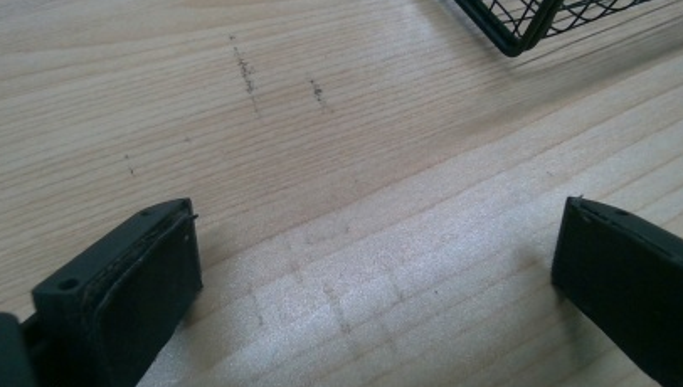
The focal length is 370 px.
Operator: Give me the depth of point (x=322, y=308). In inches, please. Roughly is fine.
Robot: 4 inches.
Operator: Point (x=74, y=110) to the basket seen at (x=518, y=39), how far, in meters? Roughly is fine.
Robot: 0.15 meters.
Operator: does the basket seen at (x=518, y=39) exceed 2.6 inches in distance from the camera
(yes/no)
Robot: Yes.
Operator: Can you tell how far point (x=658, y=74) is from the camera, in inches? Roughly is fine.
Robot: 5 inches.
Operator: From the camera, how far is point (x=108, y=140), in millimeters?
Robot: 121 millimeters.
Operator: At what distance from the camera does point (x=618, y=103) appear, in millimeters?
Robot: 126 millimeters.
